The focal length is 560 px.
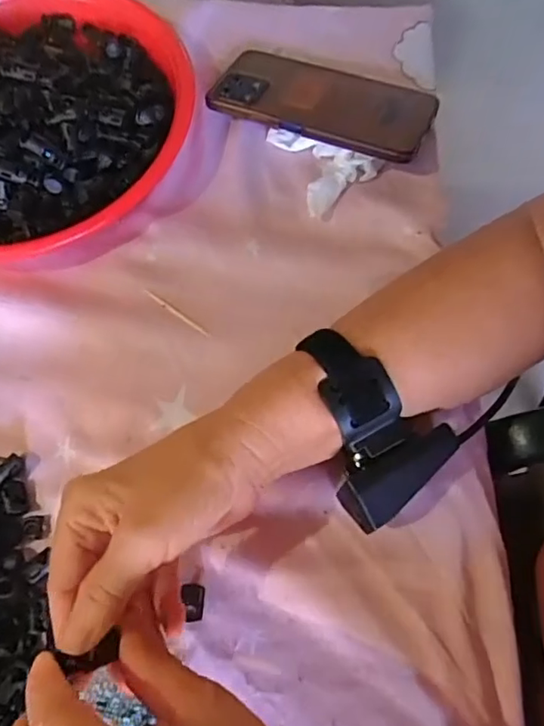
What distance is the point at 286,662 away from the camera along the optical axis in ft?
1.006

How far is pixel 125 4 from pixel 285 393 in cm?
36.3

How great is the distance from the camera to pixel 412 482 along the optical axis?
303 mm

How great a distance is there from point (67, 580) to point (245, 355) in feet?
0.551

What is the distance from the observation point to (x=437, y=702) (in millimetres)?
289

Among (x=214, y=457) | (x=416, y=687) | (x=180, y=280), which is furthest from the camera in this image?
(x=180, y=280)

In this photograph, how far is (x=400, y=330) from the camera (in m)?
0.298

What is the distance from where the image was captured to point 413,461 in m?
0.304

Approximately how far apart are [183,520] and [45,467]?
13.9 centimetres

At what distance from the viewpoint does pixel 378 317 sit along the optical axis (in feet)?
1.006

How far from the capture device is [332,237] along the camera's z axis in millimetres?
390

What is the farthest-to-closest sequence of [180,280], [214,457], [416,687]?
[180,280]
[416,687]
[214,457]

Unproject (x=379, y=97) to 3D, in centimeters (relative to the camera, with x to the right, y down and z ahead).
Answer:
(8.0, -19.7, 41.7)

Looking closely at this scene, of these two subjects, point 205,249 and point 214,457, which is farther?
point 205,249

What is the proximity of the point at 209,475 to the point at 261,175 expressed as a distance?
0.248m

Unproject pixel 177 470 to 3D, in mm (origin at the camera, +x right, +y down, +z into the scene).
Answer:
(-44, 49, 259)

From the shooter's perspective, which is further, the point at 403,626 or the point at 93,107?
the point at 93,107

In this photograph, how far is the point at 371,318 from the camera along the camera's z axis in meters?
0.309

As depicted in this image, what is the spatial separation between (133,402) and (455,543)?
214 mm

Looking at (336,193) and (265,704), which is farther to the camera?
(336,193)

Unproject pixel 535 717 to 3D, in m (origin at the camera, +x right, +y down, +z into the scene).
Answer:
(0.156, 0.210, 0.332)

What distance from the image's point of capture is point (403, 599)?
0.311 m

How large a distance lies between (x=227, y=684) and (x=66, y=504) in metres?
0.134
